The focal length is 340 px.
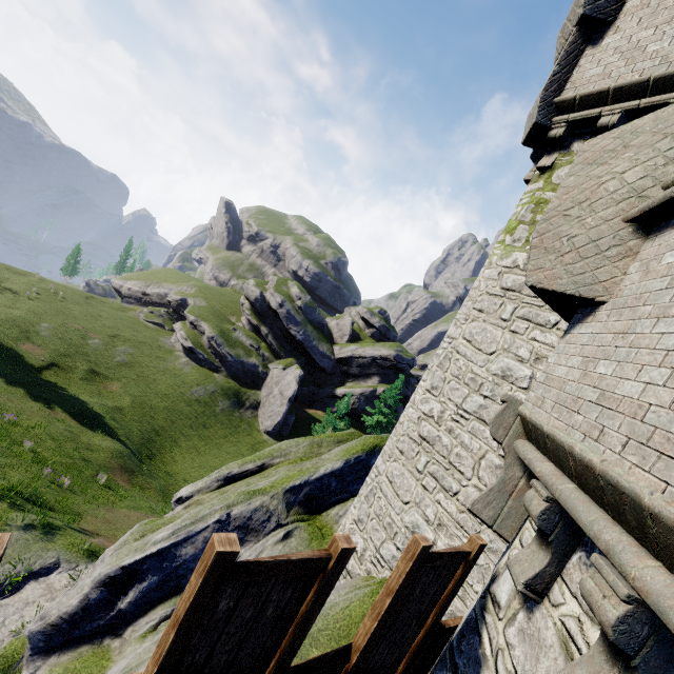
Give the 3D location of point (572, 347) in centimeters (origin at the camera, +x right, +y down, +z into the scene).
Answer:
(236, 10, 338)

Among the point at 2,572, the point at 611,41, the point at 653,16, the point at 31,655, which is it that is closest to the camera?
the point at 653,16

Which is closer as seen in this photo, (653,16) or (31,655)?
(653,16)

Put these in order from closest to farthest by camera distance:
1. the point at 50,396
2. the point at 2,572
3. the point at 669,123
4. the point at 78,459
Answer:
the point at 669,123 → the point at 2,572 → the point at 78,459 → the point at 50,396

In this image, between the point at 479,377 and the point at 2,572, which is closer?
the point at 479,377

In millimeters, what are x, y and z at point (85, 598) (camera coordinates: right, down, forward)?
(-6521, 6795, 8750)

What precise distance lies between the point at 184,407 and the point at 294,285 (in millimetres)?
23775

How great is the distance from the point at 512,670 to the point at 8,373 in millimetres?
36604

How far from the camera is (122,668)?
7.27m

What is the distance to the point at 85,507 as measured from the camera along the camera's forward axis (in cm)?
1727

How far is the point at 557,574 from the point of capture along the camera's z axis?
107 inches

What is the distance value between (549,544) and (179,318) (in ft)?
199

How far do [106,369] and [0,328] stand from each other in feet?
30.4

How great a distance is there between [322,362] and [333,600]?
141 ft

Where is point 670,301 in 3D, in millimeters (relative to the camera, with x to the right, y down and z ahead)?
(2316, -245, 2342)

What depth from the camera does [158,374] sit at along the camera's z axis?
131 ft

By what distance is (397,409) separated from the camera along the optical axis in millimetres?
50844

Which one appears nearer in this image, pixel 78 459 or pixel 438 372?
pixel 438 372

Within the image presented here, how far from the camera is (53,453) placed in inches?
829

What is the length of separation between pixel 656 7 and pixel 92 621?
18.2 metres

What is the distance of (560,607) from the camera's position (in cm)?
255

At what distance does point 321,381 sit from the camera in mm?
53000

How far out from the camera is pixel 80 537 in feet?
43.9
